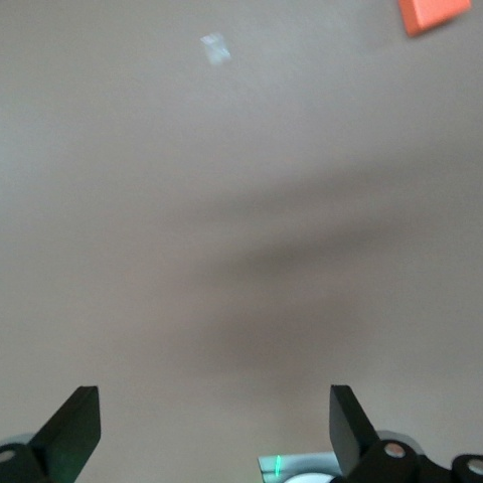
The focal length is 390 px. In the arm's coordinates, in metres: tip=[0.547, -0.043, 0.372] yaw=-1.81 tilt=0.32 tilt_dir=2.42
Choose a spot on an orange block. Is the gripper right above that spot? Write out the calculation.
Orange block: pixel (424, 17)
Going straight down, the gripper lands at: (275, 188)
Gap right in the picture ≈ 0.152 m
Gap up in the picture ≈ 0.186 m
Picture right, in the arm's axes = (cos(yaw), sin(yaw)) = (cos(-1.81), sin(-1.81)) = (-0.237, -0.972)
Picture up, in the arm's axes = (-sin(yaw), cos(yaw)) = (0.972, -0.237)
Move = gap right * picture right + gap up * picture up = 0.152 * (-0.237, -0.972) + 0.186 * (0.972, -0.237) = (0.145, -0.192) m
New position = tip + move = (0.547, -0.043) + (0.145, -0.192) = (0.692, -0.235) m
Distance to move = sqrt(0.145^2 + (-0.192)^2) = 0.241 m
Lined up (within 0.02 m)? 0.241 >= 0.02, so no
